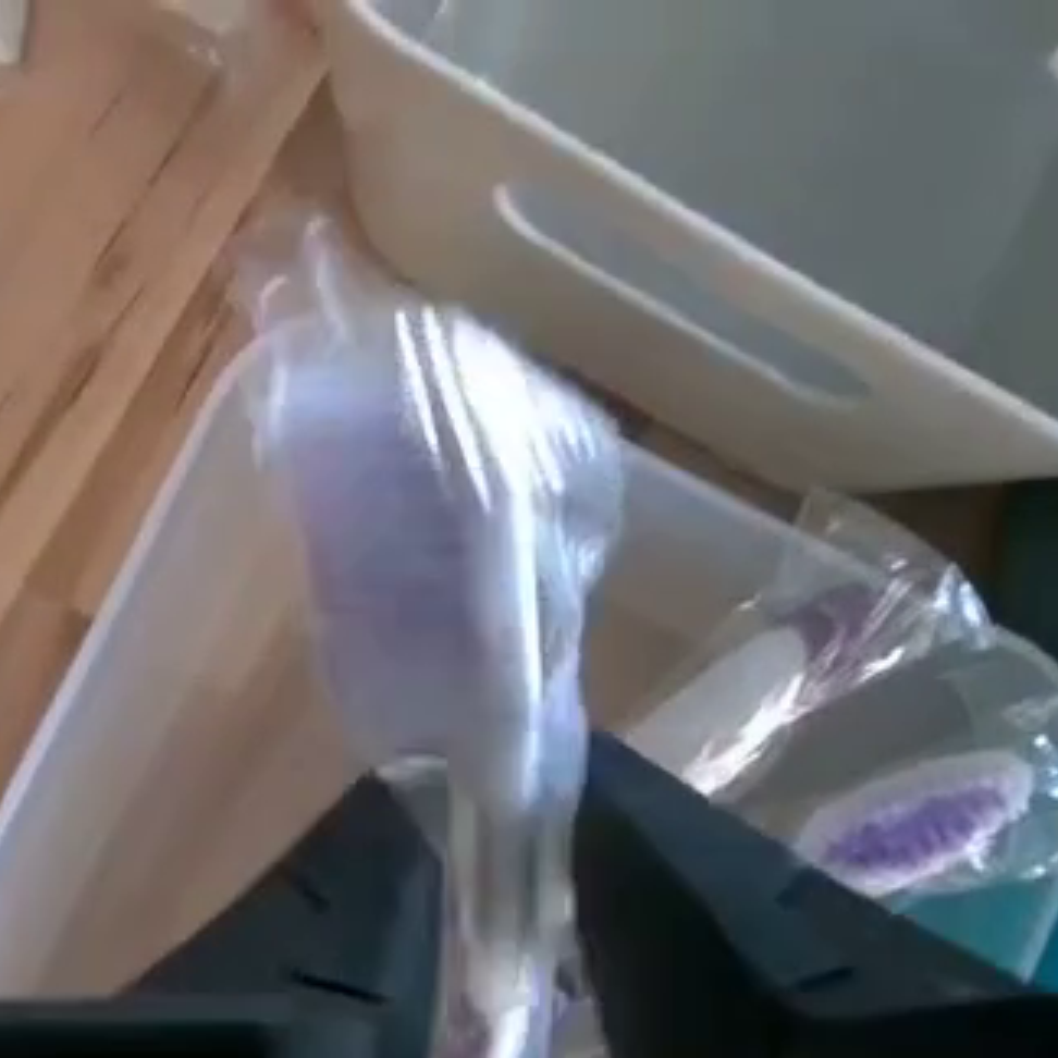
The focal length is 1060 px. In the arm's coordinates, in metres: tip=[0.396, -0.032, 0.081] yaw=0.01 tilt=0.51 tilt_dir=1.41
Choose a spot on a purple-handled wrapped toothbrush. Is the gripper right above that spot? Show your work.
Purple-handled wrapped toothbrush: pixel (429, 556)
Where the gripper would land: (517, 765)
Gap right in the image ≈ -0.010 m
Gap up in the image ≈ 0.021 m
Image right, in the arm's axes = (cos(yaw), sin(yaw)) = (cos(0.01), sin(0.01)) = (1.000, 0.010)
Image up, in the arm's axes = (-sin(yaw), cos(yaw)) = (-0.010, 1.000)
Move = gap right × image right + gap up × image up = -0.010 × (1.000, 0.010) + 0.021 × (-0.010, 1.000) = (-0.010, 0.021) m
Target = tip + move = (0.396, -0.032) + (-0.010, 0.021) = (0.386, -0.011) m
Length of the move = √((-0.010)² + 0.021²) = 0.023 m
Lined up (within 0.02 m)? 0.023 ≥ 0.02, so no
